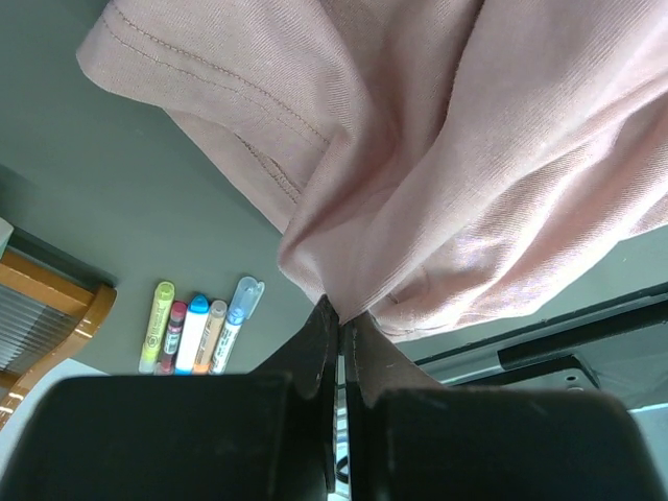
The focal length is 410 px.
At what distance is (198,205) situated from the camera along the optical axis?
20.5 cm

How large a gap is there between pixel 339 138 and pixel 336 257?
4.3cm

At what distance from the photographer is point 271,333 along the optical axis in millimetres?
291

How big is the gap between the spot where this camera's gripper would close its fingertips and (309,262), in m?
0.020

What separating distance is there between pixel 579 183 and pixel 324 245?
4.04 inches

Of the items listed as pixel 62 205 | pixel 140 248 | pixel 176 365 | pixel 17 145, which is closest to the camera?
pixel 17 145

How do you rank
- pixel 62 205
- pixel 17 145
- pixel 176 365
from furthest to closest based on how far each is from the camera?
1. pixel 176 365
2. pixel 62 205
3. pixel 17 145

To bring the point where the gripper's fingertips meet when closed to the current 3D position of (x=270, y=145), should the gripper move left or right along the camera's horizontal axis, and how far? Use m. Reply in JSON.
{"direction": "left", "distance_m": 0.028}

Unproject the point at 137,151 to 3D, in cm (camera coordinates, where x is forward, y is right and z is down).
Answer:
(18.3, -9.2, -4.5)

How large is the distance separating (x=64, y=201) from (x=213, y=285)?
0.298ft

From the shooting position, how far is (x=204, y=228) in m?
0.217

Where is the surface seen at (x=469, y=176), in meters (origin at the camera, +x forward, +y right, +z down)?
(0.114, 0.036, -0.021)

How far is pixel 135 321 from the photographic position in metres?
0.291

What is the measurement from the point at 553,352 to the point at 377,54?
0.806 ft

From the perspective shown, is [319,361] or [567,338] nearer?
[319,361]

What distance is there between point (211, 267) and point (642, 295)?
0.261 meters

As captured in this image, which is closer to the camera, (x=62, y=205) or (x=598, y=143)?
(x=598, y=143)

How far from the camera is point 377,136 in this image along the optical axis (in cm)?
14.7

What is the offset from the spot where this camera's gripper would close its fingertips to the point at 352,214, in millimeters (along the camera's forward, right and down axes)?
(3, 4, -33)

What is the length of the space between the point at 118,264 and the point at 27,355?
0.131 m

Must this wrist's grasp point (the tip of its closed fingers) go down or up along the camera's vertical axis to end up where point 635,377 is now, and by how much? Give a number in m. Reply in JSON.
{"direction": "down", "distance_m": 0.074}

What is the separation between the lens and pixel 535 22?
104mm

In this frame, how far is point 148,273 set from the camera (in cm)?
24.8

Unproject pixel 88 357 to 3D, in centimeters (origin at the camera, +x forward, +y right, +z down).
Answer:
(33.6, -20.9, 8.8)

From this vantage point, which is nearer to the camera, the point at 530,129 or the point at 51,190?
the point at 530,129

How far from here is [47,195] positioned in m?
0.206

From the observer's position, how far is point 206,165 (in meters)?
0.186
